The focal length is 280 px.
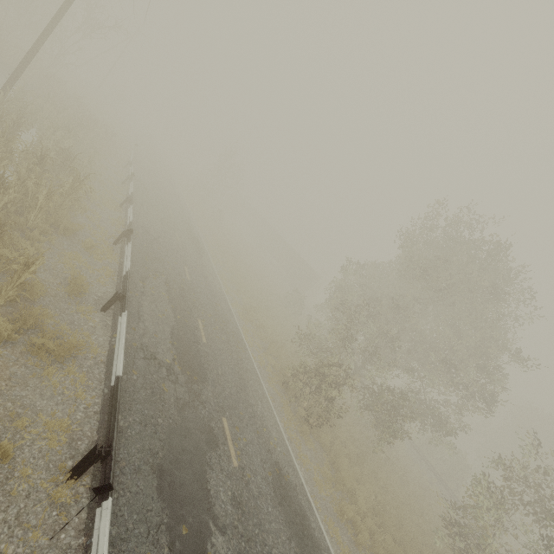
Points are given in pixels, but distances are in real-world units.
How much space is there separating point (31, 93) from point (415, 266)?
24.7 meters

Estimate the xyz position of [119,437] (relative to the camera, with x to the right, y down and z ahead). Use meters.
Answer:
(-3.48, 3.55, 6.13)

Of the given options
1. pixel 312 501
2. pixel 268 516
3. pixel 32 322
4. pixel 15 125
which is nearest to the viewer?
pixel 32 322

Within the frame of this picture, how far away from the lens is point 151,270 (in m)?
13.1

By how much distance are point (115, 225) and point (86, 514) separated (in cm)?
1277

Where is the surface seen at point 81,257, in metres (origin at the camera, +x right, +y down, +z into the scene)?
(-7.02, -0.70, 9.96)

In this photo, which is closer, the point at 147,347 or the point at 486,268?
the point at 147,347

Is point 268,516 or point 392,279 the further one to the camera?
point 392,279

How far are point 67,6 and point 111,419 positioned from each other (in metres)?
17.6

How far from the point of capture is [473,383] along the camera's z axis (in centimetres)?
1520

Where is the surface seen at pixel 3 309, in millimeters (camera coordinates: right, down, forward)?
(-6394, 758, 6465)

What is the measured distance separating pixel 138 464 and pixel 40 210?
8527 mm

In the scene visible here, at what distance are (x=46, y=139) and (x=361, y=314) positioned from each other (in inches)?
762

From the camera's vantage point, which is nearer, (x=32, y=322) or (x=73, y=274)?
(x=32, y=322)

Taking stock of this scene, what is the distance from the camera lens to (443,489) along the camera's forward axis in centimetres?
2388

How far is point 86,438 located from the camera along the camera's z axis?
5.73 metres

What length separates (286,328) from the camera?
25.3 m

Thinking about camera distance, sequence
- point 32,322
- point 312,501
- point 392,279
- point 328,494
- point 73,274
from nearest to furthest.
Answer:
point 32,322
point 73,274
point 312,501
point 328,494
point 392,279

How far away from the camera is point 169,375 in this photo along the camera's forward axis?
870cm

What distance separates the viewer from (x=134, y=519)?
5.16m

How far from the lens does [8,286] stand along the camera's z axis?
6.45 metres

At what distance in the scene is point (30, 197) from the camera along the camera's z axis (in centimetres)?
948
